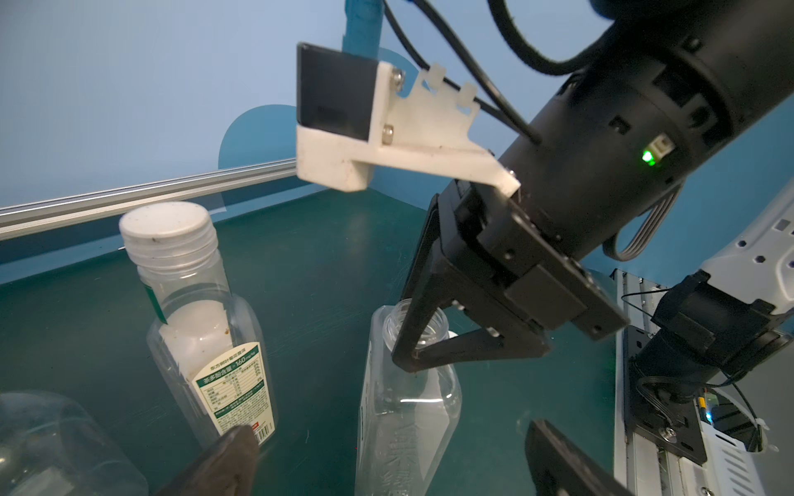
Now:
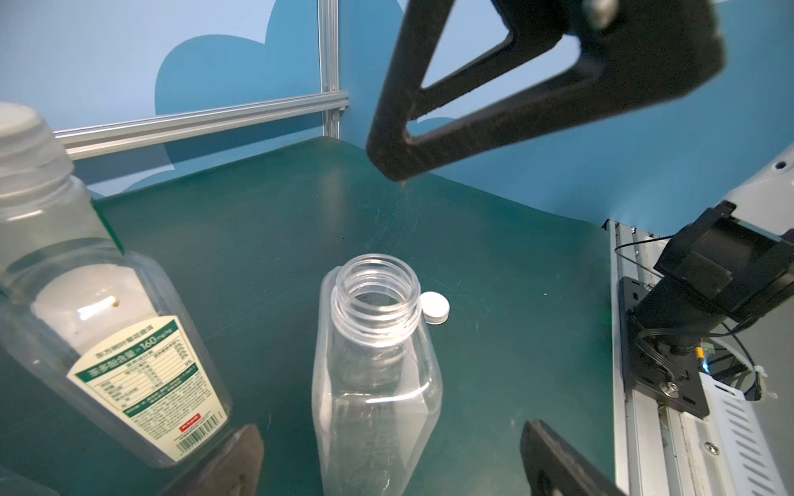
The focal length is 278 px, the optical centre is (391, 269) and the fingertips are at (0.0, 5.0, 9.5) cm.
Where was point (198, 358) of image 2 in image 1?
[265, 376]
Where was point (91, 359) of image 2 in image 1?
[207, 371]
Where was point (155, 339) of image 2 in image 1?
[245, 359]
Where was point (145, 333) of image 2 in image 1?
[240, 354]
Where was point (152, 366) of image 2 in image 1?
[239, 379]
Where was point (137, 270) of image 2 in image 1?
[237, 307]
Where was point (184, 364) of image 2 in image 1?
[256, 380]
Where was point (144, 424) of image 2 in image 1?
[224, 425]
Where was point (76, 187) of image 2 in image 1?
[217, 254]
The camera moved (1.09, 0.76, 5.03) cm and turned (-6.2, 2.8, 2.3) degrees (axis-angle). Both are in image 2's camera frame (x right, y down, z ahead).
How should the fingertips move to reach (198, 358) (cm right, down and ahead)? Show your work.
Match in image 1: (265, 376)
Lens distortion: small
Corrected for the turn = (265, 376) rotated by (6.2, -2.8, -2.3) degrees = (257, 350)
Disparity in x = 257 - 198 = 59 px
Pixels from centre = 257 - 391 = -134 px
Depth = (focal length × move right - pixels from centre × move ahead) / disparity = (278 × 1.09 - (-134) × 5.03) / 59 = (303.02 - (-674.02)) / 59 = 977.04 / 59 = 16.6 cm
Right of the camera ≈ -11.5 cm
Down from the camera ≈ 4.9 cm
Offset = (right, down, depth) - fingertips = (-11.5, 4.9, 16.6) - (0.0, 5.0, 9.5) = (-11.5, -0.1, 7.1) cm
Between the fingers? no
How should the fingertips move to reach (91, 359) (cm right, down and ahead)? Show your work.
Match in image 1: (207, 371)
Lens distortion: small
Corrected for the turn = (207, 371) rotated by (6.2, -2.8, -2.3) degrees = (197, 348)
Disparity in x = 197 - 91 = 106 px
Pixels from centre = 197 - 391 = -194 px
Depth = (focal length × move right - pixels from centre × move ahead) / disparity = (278 × 1.09 - (-194) × 5.03) / 106 = (303.02 - (-975.82)) / 106 = 1278.84 / 106 = 12.1 cm
Right of the camera ≈ -13.1 cm
Down from the camera ≈ 3.6 cm
Offset = (right, down, depth) - fingertips = (-13.1, 3.6, 12.1) - (0.0, 5.0, 9.5) = (-13.1, -1.4, 2.6) cm
Between the fingers? no
